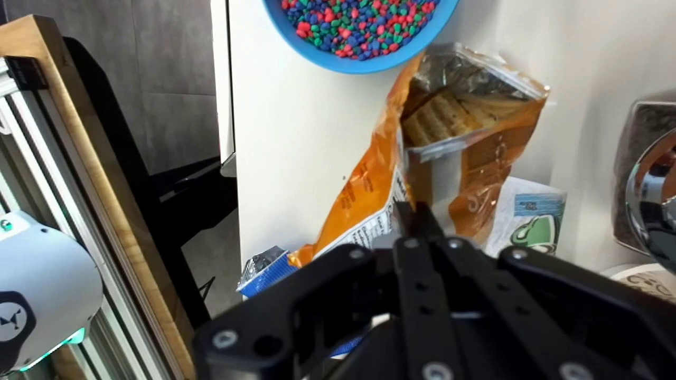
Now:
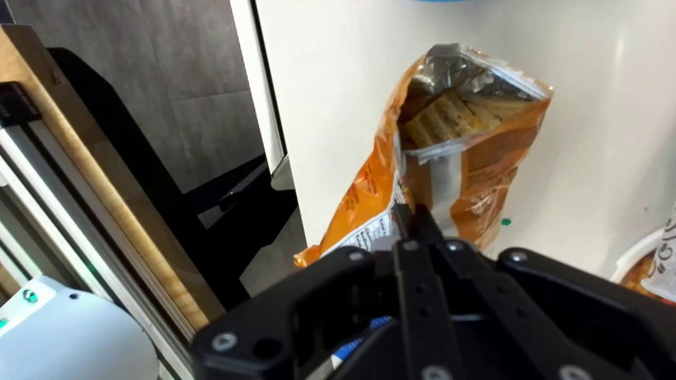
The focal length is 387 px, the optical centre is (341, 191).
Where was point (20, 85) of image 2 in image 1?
[37, 61]
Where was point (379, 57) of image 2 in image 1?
[308, 92]
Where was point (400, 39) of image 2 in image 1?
[323, 84]
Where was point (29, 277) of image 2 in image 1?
[8, 211]
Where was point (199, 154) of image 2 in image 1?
[160, 145]
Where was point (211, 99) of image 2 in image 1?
[181, 97]
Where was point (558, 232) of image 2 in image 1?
hidden
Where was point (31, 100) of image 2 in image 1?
[43, 73]
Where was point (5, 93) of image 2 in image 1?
[24, 64]
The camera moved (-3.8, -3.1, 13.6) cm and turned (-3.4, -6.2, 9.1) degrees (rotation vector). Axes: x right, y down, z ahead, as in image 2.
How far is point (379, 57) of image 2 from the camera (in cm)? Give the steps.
Match in image 1: (308, 92)
Lens distortion: small
Without the rotation = (308, 92) rotated by (3.4, 6.2, -9.1) degrees = (332, 71)
Parallax in x = 332 − 379 = -47 px
Pixels from centre = 332 − 341 = -9 px
Depth = (focal length × move right − pixels from centre × move ahead) ÷ parallax = (387 × (-3.8) − (-9) × 13.6) ÷ (-47) = (-1470.6 − (-122.4)) ÷ (-47) = -1348.2 ÷ (-47) = 28.7 cm
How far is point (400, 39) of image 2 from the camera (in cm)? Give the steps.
Match in image 1: (323, 84)
Lens distortion: small
Without the rotation = (323, 84) rotated by (3.4, 6.2, -9.1) degrees = (346, 60)
Parallax in x = 346 − 400 = -54 px
Pixels from centre = 346 − 341 = 5 px
Depth = (focal length × move right − pixels from centre × move ahead) ÷ parallax = (387 × (-3.8) − 5 × 13.6) ÷ (-54) = (-1470.6 − 68) ÷ (-54) = -1538.6 ÷ (-54) = 28.5 cm
